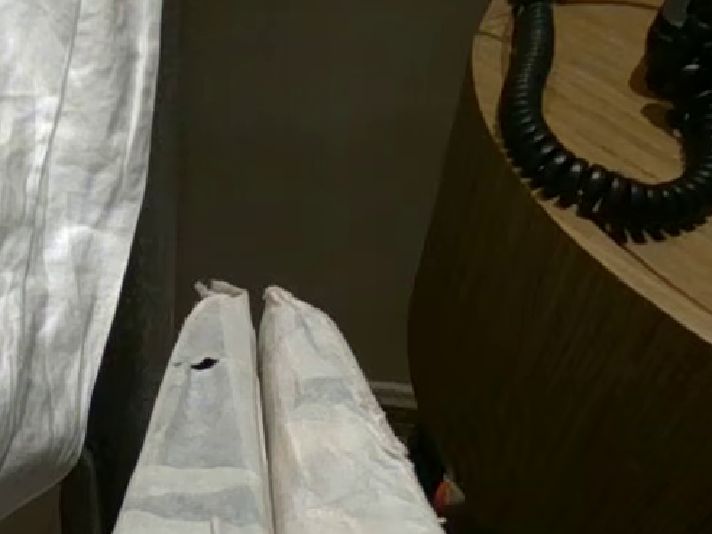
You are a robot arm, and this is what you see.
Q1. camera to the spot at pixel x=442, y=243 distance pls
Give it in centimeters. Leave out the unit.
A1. 44.4

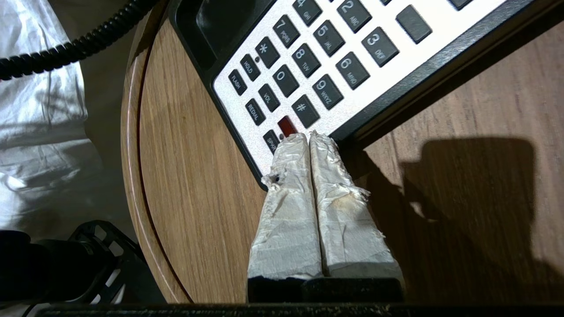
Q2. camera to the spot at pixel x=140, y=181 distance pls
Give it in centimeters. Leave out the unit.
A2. 26.6

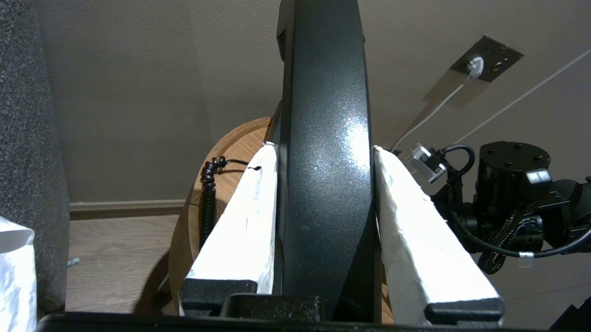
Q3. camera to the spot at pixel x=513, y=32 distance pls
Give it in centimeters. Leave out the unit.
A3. 63.6

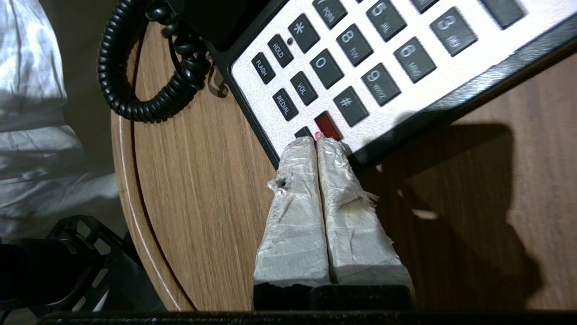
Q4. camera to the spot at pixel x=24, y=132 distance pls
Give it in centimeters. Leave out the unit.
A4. 37.4

